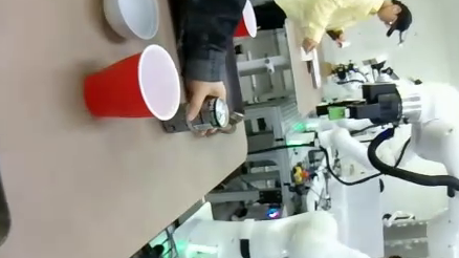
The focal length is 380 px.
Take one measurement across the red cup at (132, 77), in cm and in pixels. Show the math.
Real span ≈ 8.7 cm
Edge pixels: (132, 56), (132, 116)
Span in pixels = 116 − 56 = 60 px
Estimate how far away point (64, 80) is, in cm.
53.1
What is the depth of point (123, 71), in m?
0.513
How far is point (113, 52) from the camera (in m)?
0.668
